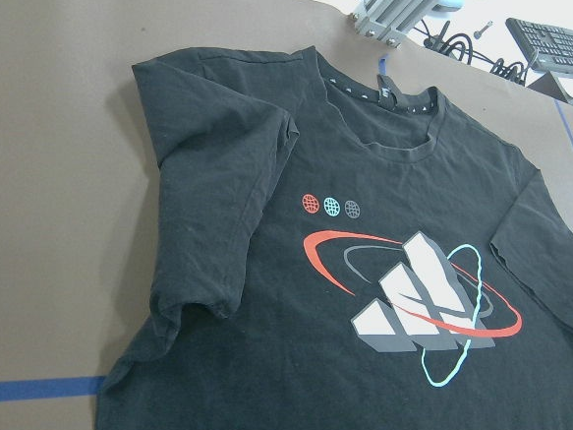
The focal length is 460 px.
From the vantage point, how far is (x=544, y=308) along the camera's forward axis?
0.50 metres

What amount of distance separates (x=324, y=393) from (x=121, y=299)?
0.16 meters

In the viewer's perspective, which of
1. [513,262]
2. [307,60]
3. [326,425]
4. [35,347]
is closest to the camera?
[35,347]

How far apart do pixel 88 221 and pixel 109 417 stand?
122 mm

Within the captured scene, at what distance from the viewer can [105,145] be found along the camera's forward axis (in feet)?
1.08

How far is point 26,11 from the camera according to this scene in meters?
0.34

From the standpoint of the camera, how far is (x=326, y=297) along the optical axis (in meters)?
0.37

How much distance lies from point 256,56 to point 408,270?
0.25 m

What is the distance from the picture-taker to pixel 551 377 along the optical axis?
46.6 centimetres

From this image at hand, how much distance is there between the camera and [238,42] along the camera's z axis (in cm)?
44.5

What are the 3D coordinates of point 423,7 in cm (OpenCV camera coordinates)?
(15.5, -23.5, 51.8)

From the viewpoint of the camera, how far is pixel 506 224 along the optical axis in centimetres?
52.2

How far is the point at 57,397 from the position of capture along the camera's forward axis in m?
0.25

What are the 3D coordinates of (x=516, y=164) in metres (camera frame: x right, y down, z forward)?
(0.298, -0.065, 0.598)

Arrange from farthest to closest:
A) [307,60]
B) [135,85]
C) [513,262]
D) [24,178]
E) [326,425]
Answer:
1. [513,262]
2. [307,60]
3. [135,85]
4. [326,425]
5. [24,178]

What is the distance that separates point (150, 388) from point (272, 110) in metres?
0.24

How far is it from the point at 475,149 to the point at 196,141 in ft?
1.22

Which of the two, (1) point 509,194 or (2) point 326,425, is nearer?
(2) point 326,425

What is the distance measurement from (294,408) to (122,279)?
145 millimetres

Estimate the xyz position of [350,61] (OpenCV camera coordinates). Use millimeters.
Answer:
(73, -175, 522)

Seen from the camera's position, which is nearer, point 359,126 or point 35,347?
point 35,347

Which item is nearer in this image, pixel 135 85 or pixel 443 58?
pixel 135 85

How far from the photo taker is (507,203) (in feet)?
1.82
